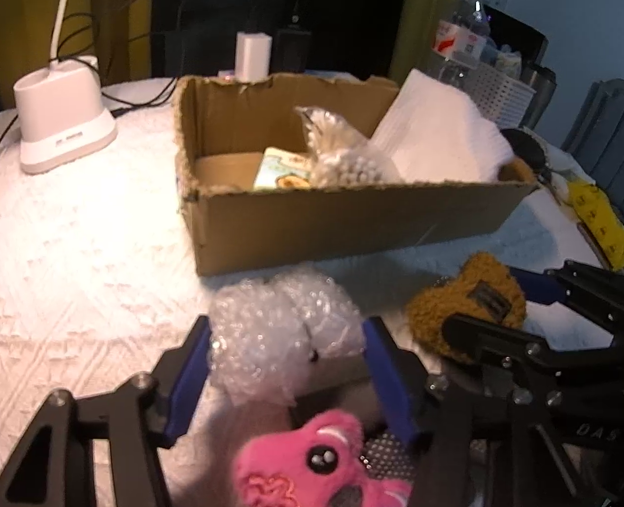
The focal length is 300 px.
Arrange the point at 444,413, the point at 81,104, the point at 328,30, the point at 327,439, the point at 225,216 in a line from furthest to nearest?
the point at 328,30 → the point at 81,104 → the point at 225,216 → the point at 327,439 → the point at 444,413

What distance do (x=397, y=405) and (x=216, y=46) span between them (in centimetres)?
78.5

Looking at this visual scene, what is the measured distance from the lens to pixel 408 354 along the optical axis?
0.305 ft

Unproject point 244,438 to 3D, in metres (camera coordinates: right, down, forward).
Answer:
(-0.028, 0.080, 0.110)

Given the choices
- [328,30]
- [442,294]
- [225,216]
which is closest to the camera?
[225,216]

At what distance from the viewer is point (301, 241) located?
0.499 ft

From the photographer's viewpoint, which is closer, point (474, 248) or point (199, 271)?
point (199, 271)

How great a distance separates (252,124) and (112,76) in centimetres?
37.5

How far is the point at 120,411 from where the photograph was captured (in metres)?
0.06

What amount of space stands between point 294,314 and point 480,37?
399 mm

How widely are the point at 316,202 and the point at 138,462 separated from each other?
0.365 feet

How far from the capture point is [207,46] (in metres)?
0.57

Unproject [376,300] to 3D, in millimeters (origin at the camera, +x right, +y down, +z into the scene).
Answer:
(38, 27, 172)

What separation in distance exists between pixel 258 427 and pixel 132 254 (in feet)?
0.39

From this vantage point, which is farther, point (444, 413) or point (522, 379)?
point (522, 379)

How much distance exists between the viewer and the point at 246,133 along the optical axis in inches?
8.49

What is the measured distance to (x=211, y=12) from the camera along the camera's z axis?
0.50 meters

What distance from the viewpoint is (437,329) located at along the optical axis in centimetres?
14.3

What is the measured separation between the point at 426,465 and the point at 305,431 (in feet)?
0.18

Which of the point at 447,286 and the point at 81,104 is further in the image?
the point at 81,104

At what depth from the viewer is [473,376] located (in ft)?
0.48

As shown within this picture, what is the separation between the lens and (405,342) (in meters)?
0.16

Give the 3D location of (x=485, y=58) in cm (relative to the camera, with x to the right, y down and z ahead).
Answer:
(29.5, -31.4, 35.8)
